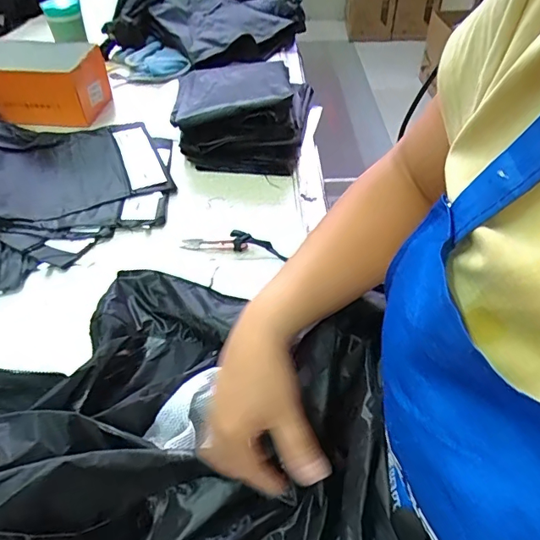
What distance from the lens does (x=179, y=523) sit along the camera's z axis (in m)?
0.417

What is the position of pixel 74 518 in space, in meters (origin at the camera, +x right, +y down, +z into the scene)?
(-0.164, 0.208, 0.397)

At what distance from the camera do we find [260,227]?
819 millimetres

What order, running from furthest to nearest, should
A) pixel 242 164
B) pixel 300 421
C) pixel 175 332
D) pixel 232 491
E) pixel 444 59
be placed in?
1. pixel 242 164
2. pixel 175 332
3. pixel 232 491
4. pixel 300 421
5. pixel 444 59

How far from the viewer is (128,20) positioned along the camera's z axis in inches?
59.02

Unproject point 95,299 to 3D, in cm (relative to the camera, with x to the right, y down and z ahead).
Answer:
(-27.3, 4.6, 74.1)

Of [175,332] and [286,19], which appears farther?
[286,19]

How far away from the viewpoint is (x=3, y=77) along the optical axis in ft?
2.913

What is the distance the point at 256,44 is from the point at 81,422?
1246 mm

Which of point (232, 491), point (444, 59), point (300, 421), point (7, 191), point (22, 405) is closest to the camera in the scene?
point (444, 59)

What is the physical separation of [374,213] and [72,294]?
50.8 cm

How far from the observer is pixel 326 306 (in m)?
0.395

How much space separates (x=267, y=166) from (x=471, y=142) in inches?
26.11

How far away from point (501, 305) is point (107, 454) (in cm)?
35.2

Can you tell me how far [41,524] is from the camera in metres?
0.383

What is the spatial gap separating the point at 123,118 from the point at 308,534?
111.8 cm

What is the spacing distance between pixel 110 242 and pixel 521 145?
0.644 m

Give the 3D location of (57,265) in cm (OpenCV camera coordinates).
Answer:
(-31.0, -0.7, 69.3)

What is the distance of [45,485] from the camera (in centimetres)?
38.4

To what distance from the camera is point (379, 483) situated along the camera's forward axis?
0.362 meters

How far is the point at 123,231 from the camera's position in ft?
2.478

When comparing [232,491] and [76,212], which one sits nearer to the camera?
[232,491]

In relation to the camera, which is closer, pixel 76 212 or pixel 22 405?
pixel 22 405
